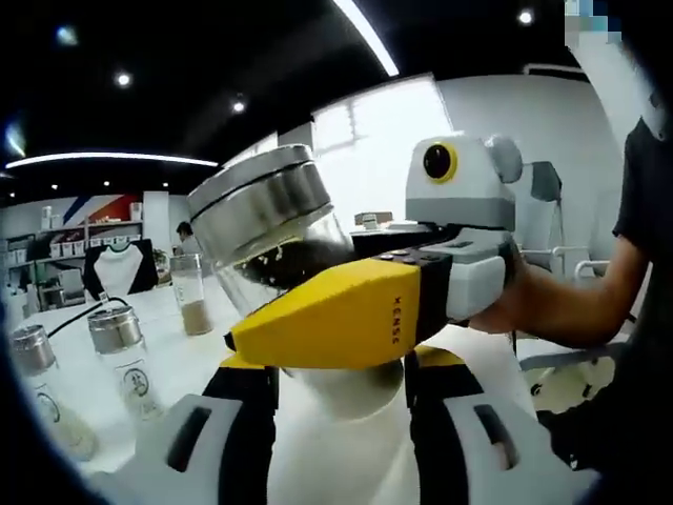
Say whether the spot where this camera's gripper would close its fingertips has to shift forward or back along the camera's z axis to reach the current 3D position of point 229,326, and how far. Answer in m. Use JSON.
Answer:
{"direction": "forward", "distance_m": 0.184}

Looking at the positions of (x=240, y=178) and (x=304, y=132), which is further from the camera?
(x=304, y=132)

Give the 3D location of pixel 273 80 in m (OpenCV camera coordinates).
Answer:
(-0.879, -2.157, 2.077)

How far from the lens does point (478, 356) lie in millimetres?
157

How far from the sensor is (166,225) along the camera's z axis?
3.779 meters

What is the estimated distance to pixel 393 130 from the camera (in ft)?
7.194

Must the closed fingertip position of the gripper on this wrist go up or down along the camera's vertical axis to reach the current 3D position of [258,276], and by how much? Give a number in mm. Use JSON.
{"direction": "up", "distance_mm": 43}

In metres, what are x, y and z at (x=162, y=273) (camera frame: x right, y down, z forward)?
(-2.172, 0.260, 1.988)

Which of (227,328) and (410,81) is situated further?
(410,81)

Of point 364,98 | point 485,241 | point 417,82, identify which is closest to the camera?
point 485,241

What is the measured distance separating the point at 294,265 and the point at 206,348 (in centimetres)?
26.0

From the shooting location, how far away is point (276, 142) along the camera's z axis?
301.2cm

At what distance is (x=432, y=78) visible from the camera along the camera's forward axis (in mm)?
1836

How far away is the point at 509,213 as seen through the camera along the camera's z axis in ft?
0.359

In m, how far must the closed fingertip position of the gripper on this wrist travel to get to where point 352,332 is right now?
0.082

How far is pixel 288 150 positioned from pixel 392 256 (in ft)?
0.150

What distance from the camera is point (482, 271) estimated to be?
63 mm

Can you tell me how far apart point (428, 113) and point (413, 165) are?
98.74 inches

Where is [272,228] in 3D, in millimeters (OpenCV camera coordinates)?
(-20, -6, 60)

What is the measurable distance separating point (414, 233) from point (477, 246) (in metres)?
0.051

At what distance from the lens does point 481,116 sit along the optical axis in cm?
168.3

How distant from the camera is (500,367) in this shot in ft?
0.426

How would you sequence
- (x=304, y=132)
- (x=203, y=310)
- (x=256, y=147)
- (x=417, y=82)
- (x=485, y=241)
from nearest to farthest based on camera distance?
(x=485, y=241) → (x=203, y=310) → (x=417, y=82) → (x=304, y=132) → (x=256, y=147)

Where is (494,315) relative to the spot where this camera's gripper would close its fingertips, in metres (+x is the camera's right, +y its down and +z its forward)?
(0.116, -0.003, 0.009)

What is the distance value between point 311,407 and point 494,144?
0.706ft

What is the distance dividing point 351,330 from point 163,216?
5.534 meters

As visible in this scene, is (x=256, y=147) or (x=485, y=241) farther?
(x=256, y=147)
